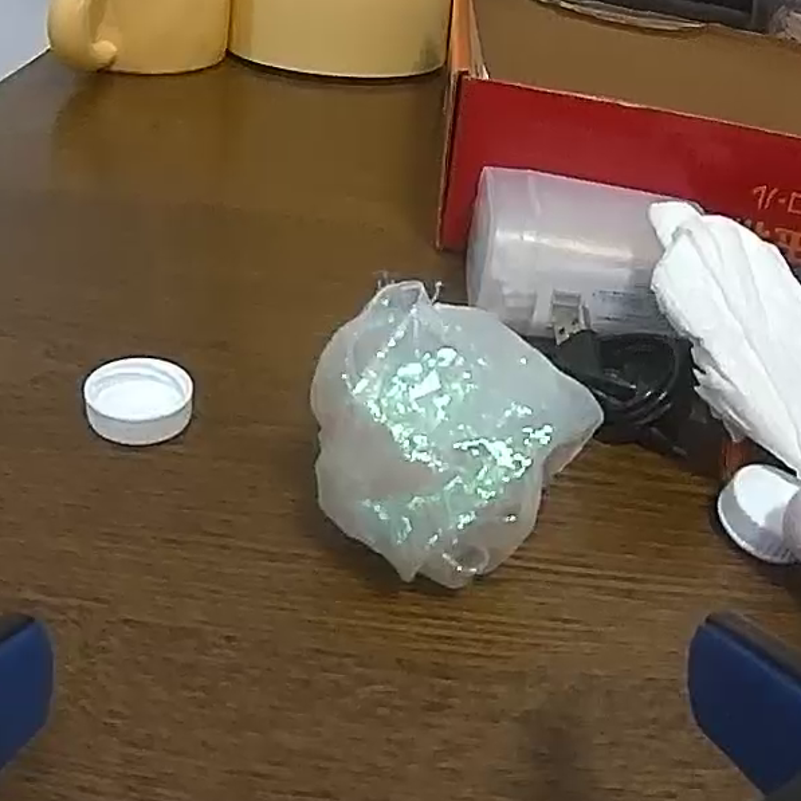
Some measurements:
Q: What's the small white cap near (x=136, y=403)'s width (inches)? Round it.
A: Around 1 inch, I'd say.
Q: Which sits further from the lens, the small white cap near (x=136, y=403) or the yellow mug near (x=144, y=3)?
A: It's the yellow mug.
